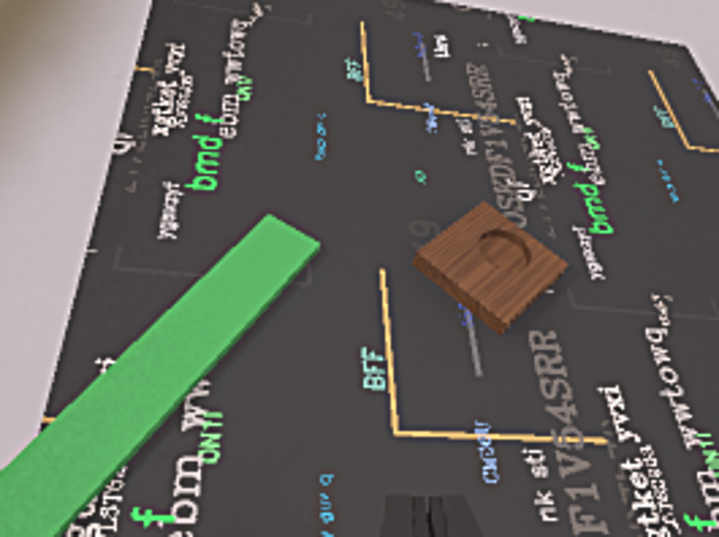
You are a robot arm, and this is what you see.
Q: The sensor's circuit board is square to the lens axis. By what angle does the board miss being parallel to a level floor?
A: ~42°
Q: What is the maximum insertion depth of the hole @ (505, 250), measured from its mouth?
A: ~0.6 centimetres
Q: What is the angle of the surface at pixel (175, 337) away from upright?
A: ~90°
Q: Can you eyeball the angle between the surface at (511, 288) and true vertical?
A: ~90°
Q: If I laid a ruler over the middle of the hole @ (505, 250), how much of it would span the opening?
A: ~3.0 centimetres
